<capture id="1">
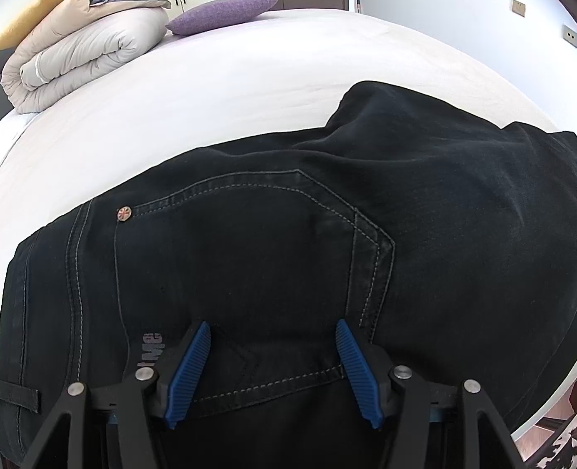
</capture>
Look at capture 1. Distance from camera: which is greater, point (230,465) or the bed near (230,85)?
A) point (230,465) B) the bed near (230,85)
B)
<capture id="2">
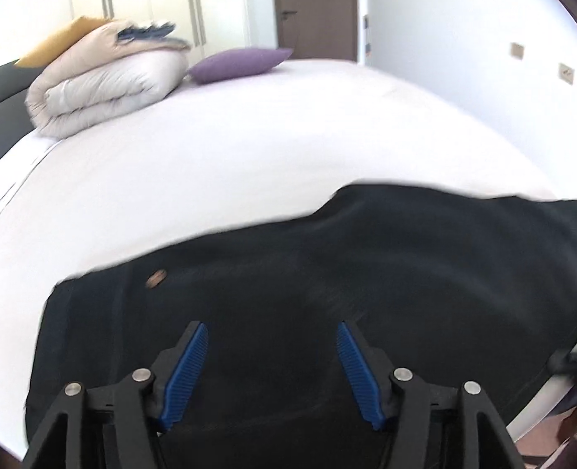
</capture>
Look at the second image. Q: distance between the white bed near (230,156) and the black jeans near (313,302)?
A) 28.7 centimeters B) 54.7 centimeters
A)
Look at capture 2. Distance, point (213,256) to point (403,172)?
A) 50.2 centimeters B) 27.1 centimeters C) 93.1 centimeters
B)
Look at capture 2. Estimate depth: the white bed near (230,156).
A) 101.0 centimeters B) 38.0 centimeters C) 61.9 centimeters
B)
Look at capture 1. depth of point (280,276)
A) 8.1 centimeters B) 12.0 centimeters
B)
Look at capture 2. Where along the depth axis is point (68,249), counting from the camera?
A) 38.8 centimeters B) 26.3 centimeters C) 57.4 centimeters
B)
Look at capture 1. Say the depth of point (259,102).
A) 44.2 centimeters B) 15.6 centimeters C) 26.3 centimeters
C)
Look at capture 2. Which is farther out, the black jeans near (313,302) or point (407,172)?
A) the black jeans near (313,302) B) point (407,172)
B)
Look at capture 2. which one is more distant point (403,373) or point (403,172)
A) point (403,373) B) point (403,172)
B)
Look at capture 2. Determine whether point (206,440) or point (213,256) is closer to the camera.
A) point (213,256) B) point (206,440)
B)
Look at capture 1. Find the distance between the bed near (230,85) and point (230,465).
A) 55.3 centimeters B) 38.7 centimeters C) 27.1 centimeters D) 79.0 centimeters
B)
